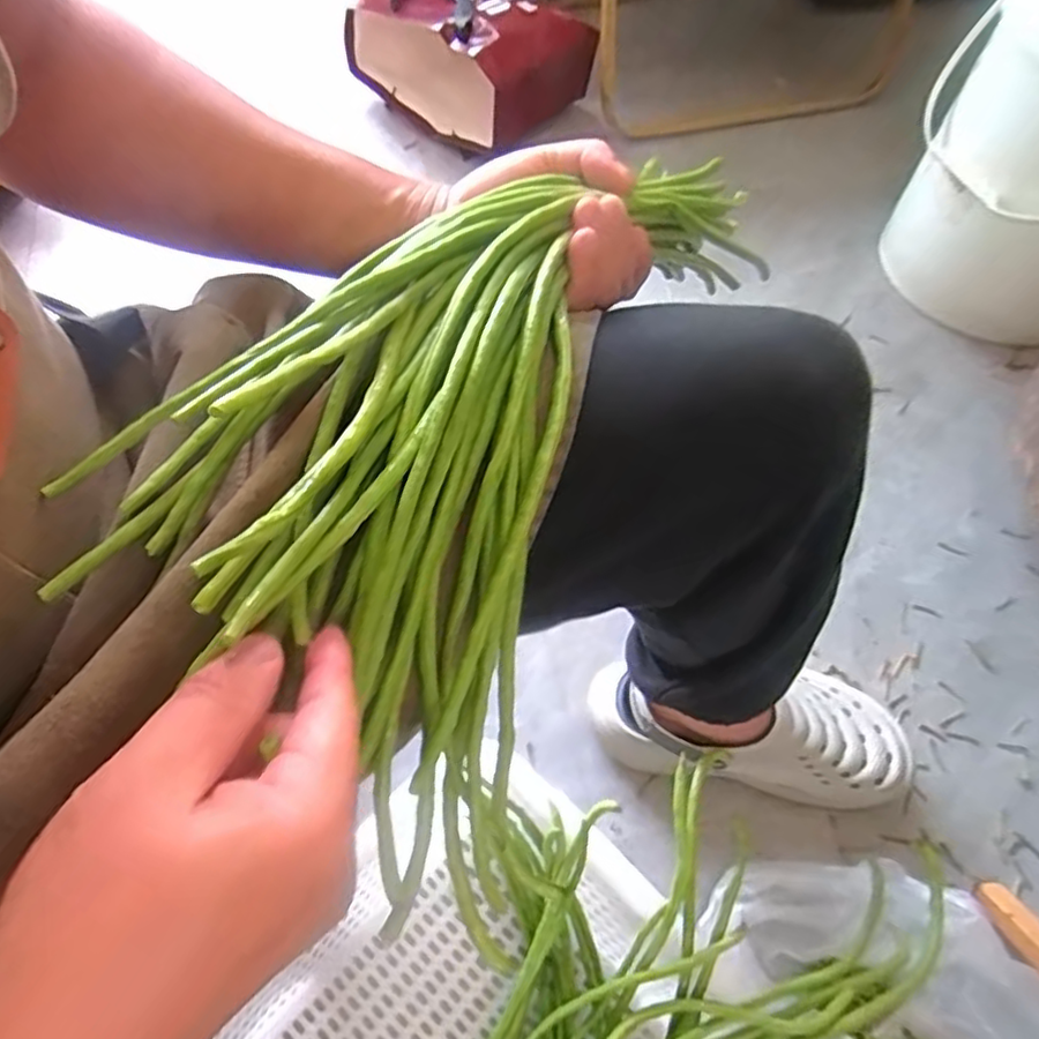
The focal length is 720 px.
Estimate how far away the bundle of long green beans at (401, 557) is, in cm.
34.0
